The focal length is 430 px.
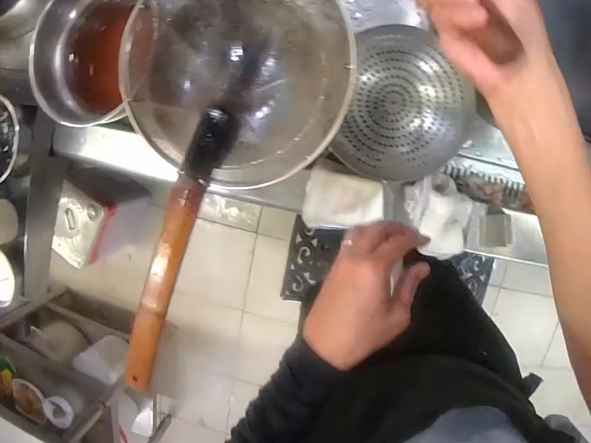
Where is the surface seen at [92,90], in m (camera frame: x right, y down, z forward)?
(-0.407, -0.243, 0.753)

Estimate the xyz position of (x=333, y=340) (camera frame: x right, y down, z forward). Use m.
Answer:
(0.030, 0.100, 0.355)

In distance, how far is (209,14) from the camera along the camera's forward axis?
494 mm

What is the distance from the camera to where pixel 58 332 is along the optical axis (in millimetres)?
1454

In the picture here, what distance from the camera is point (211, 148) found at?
52.6cm

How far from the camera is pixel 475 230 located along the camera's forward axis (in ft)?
2.160

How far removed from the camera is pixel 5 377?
1.174 m

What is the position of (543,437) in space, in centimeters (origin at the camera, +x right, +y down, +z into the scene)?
(17.6, 16.8, 25.5)

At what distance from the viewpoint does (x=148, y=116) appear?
0.539 metres

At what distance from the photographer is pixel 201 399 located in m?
1.729

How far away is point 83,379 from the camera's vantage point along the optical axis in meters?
1.303

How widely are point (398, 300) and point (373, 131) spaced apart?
1.231 feet

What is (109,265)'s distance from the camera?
1.622 metres
